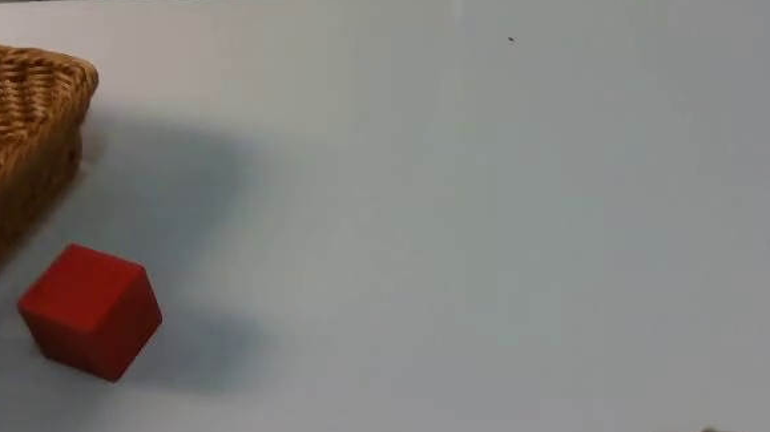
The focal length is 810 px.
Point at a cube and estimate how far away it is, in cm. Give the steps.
Location: (92, 311)
Endpoints: (43, 273), (143, 348)
Size in pixels = sqrt((143 - 43)^2 + (348 - 273)^2) = 125 px
True size ≈ 6.8 cm
Distance from the camera = focal length * true size / size in pixels = 810 * 6.8 / 125 = 44.1 cm
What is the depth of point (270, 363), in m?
0.466
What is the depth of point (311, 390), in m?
0.454
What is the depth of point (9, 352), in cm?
47.8
